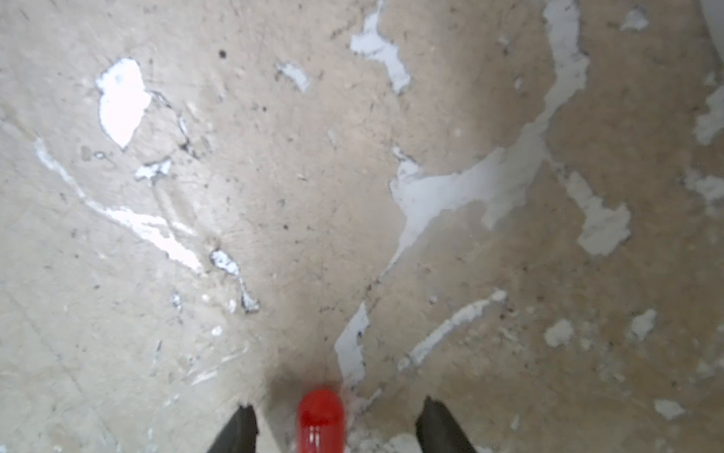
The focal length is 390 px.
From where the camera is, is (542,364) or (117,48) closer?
(117,48)

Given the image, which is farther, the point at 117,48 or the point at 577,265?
the point at 577,265

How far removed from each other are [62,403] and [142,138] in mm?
71

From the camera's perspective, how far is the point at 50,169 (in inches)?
3.44

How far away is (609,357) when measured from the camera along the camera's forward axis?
11.0cm

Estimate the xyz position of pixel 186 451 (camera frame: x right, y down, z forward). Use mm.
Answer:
(-49, 57, 108)

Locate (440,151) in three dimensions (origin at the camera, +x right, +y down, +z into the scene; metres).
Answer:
(0.018, -0.017, 0.093)

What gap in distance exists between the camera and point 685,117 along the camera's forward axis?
9.6 centimetres

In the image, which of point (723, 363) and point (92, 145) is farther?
point (723, 363)

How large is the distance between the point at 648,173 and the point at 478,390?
0.066 m

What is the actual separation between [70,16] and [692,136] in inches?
5.68

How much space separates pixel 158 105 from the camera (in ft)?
0.281

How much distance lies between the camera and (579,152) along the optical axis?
9.6 cm

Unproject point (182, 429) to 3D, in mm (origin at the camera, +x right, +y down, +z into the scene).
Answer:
(-49, 51, 106)

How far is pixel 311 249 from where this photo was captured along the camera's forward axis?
0.317 ft

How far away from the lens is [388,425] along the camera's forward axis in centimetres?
11.0

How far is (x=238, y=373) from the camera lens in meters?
0.103

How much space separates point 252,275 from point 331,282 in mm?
20

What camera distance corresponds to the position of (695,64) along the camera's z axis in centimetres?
9.3

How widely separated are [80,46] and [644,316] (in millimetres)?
150

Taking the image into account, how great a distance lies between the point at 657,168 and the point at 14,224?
0.155m
